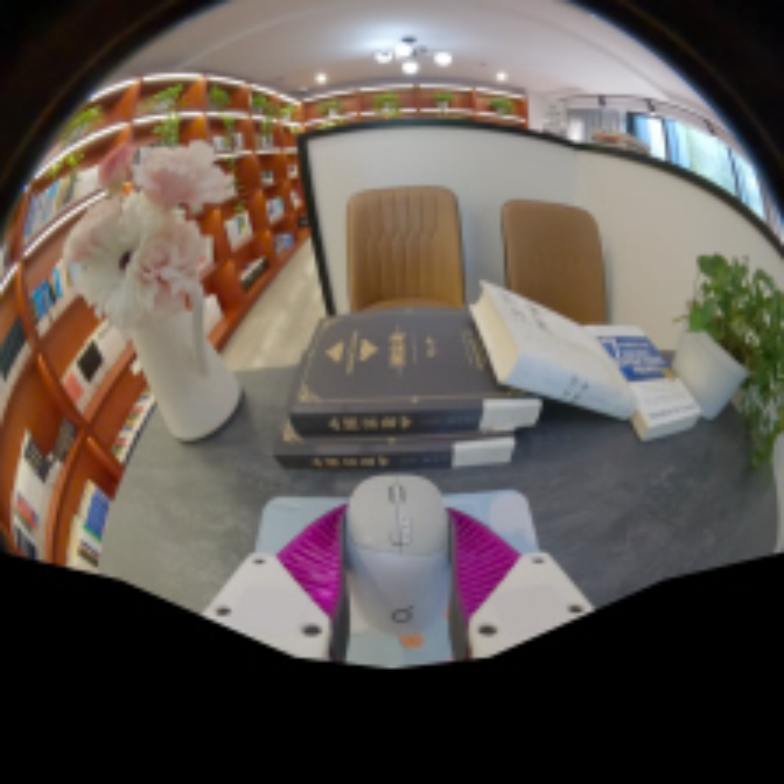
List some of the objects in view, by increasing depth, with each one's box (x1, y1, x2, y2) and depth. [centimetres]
1. white book: [469, 280, 637, 420]; 25.1 cm
2. light blue mouse pad: [256, 490, 539, 668]; 25.2 cm
3. dark gray hardcover book: [273, 424, 514, 469]; 28.7 cm
4. white flower vase: [130, 312, 242, 441]; 30.2 cm
5. dark gray hardcover book: [287, 308, 542, 438]; 30.3 cm
6. brown leather chair: [500, 200, 606, 326]; 78.6 cm
7. brown leather chair: [346, 186, 466, 312]; 100.8 cm

